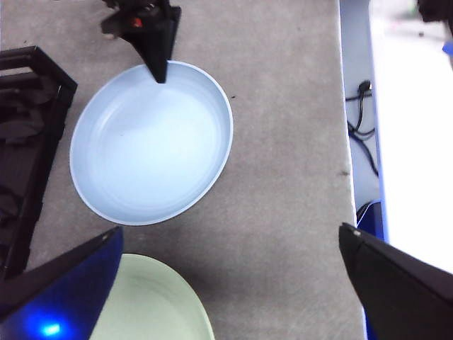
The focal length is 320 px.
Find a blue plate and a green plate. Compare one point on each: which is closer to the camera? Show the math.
Blue plate: at (149, 141), depth ~ 39.5 cm
Green plate: at (152, 301), depth ~ 31.9 cm
Depths: 31.9 < 39.5
Answer: green plate
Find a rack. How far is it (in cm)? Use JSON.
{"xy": [20, 141], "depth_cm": 43.1}
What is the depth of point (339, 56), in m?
0.379
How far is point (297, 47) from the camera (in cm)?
39.9
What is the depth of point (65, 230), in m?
0.379
